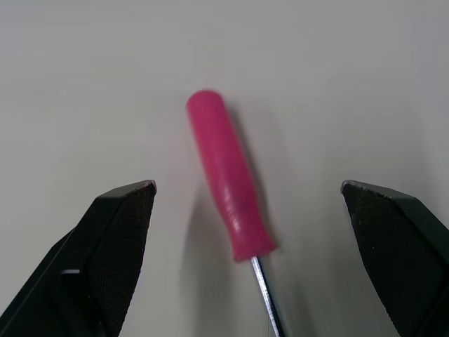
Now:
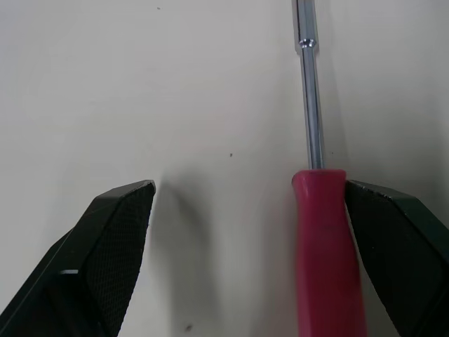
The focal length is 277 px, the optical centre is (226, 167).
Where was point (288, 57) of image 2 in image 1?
out of view
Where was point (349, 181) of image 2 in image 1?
on the gripper
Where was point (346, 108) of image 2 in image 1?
out of view
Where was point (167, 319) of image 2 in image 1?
out of view
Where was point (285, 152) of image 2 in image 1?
out of view
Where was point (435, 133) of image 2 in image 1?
out of view
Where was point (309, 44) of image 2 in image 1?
out of view
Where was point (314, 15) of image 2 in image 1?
out of view
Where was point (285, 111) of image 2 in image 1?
out of view
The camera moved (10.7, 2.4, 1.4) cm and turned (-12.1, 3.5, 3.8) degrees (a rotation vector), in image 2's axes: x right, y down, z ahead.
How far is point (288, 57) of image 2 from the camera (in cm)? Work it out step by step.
Match in image 1: out of view, so can't triangulate
Depth by eye ≈ 11.4 cm
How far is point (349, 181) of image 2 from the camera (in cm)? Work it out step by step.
Match in image 1: it moves with the camera, so can't triangulate
Depth by eye ≈ 9.7 cm
